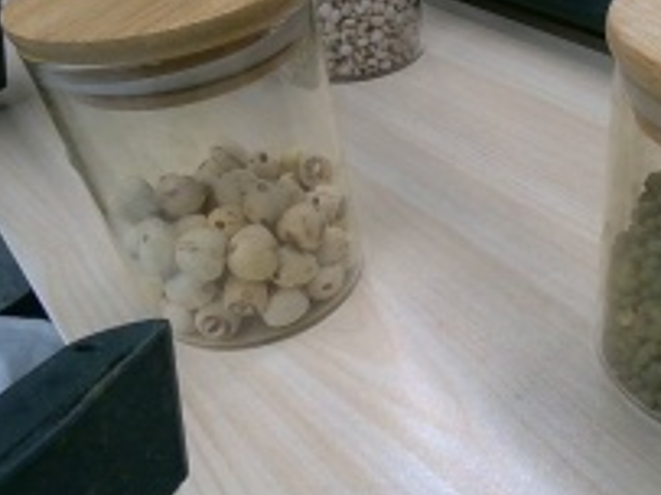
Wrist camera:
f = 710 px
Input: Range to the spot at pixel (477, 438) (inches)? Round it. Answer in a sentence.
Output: In camera coordinates, the spot at pixel (477, 438) has a depth of 6 inches.
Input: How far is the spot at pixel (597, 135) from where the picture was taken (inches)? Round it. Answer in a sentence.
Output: Looking through the camera, the spot at pixel (597, 135) is about 10 inches away.
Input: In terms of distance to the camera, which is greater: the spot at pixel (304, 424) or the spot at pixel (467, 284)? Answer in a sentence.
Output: Comparing how far the spot at pixel (304, 424) and the spot at pixel (467, 284) are from the camera, the farther is the spot at pixel (467, 284).
